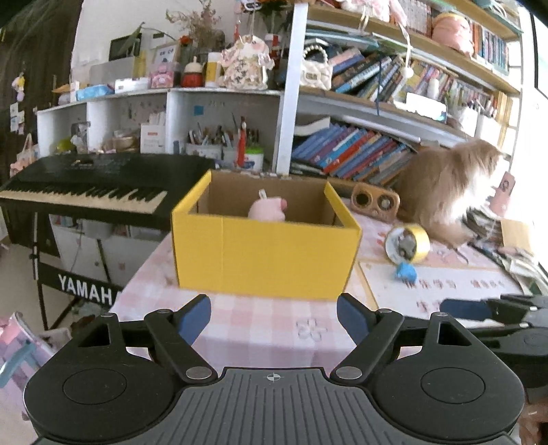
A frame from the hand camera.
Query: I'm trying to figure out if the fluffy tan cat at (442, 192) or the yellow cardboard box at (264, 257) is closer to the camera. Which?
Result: The yellow cardboard box is closer to the camera.
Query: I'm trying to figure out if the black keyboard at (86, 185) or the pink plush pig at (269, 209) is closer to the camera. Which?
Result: The pink plush pig is closer to the camera.
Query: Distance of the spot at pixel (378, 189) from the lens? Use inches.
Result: About 25in from the camera.
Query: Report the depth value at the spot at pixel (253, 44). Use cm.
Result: I'd say 58cm.
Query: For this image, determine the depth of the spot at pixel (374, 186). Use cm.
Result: Close to 64cm.
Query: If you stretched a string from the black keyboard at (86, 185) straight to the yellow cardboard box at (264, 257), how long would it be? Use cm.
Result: That's roughly 65cm.
